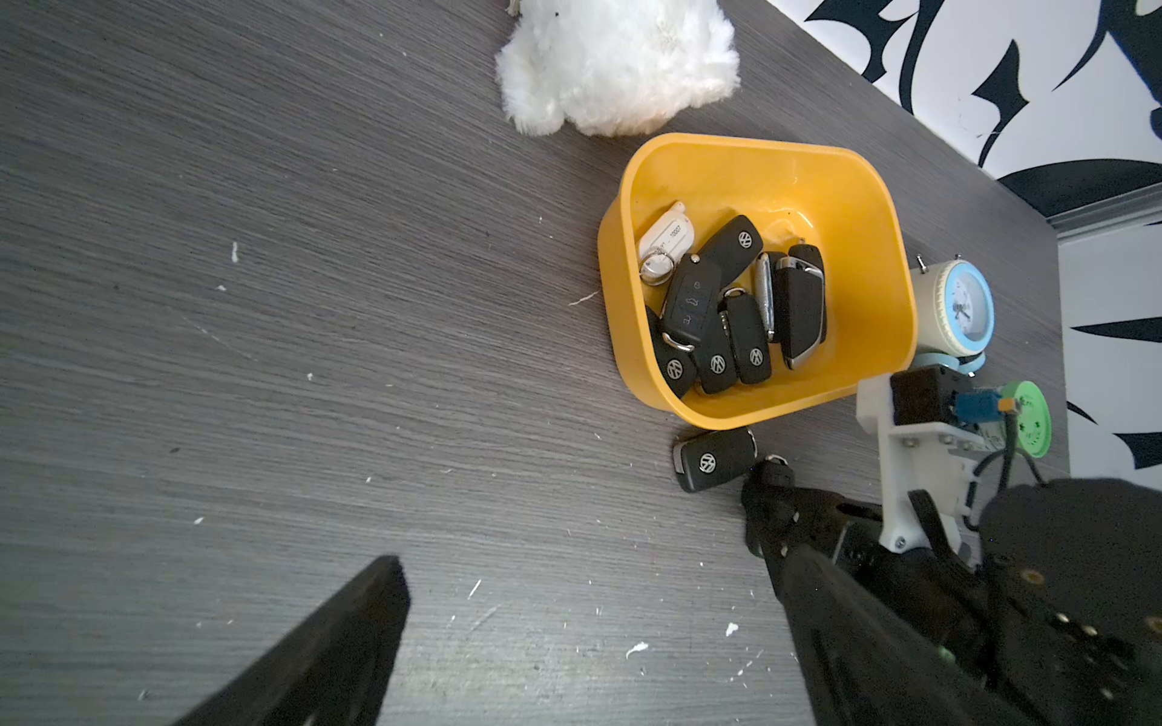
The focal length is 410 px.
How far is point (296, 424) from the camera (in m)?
0.207
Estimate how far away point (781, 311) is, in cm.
31.8
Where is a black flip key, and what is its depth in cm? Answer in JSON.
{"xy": [675, 364], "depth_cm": 27.6}
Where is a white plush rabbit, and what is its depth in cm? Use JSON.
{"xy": [607, 64], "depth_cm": 22.8}
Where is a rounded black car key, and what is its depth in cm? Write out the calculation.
Location: (696, 283)
Endpoints: (676, 347), (704, 258)
Size in the image = sqrt((704 - 676)^2 + (347 - 258)^2) = 93 px
Actual size ≈ 6.5 cm
Depth = focal length * actual size / size in the image = 410 * 6.5 / 93 = 28.7 cm
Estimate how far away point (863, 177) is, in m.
0.311
